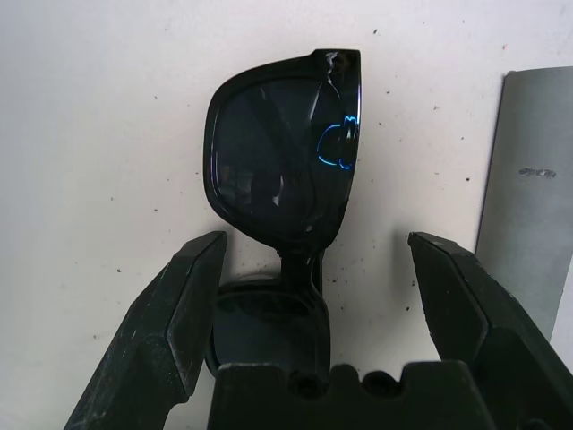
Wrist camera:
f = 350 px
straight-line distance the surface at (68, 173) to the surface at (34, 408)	11.2cm
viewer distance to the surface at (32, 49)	11.6cm
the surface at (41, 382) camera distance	15.6cm
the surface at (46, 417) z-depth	16.2cm
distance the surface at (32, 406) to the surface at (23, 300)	5.5cm
